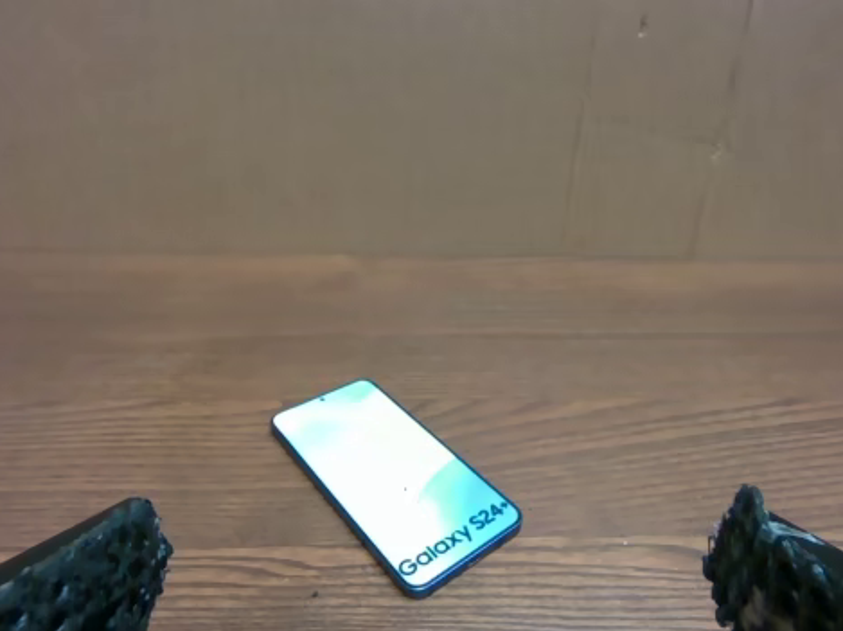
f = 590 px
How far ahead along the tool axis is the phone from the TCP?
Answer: That'd be 16.2 centimetres.
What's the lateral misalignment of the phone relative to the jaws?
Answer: 1.2 centimetres left to line up with the phone.
